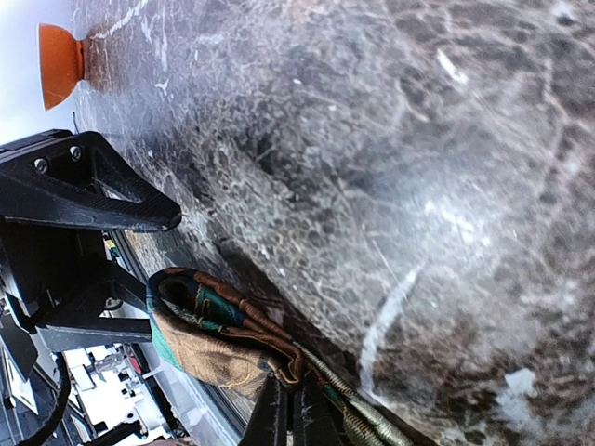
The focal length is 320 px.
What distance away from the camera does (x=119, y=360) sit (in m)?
2.795

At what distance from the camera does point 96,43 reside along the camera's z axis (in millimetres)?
223

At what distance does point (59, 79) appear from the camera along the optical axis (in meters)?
0.278

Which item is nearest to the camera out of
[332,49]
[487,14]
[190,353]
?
[487,14]

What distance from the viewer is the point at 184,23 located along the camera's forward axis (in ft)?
0.312

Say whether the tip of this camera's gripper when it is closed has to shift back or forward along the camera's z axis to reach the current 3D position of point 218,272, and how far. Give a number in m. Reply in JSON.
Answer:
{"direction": "forward", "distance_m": 0.038}

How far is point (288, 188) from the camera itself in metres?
0.080

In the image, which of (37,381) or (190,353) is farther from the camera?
(37,381)

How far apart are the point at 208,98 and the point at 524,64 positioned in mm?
89

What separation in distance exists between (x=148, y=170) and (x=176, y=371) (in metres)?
0.236

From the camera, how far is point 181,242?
0.517ft

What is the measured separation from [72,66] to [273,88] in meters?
0.368

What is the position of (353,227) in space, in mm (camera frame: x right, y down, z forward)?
(14, 1, 67)

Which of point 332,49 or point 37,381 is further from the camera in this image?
point 37,381

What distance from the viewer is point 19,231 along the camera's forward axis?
10.7cm

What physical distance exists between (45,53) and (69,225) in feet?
0.999

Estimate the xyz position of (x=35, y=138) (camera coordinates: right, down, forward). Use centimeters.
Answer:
(-12.7, -4.3, 12.2)

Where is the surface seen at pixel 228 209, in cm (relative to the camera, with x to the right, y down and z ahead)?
(-2.1, -0.5, 10.7)

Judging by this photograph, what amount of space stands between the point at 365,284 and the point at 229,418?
219 mm

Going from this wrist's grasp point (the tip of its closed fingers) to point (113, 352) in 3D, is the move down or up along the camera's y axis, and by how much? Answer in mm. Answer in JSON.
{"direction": "down", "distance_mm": 1306}

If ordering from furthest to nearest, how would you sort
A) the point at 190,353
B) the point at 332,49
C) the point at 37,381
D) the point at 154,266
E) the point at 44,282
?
1. the point at 37,381
2. the point at 154,266
3. the point at 44,282
4. the point at 190,353
5. the point at 332,49

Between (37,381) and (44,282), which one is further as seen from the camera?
(37,381)

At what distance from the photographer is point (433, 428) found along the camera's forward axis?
63 millimetres

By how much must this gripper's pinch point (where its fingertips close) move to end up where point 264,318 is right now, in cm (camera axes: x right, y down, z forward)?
(-0.8, -2.2, 0.5)

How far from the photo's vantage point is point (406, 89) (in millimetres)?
48

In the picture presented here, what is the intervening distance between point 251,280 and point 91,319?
0.086m

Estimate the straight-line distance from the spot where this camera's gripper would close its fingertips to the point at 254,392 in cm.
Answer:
1.3
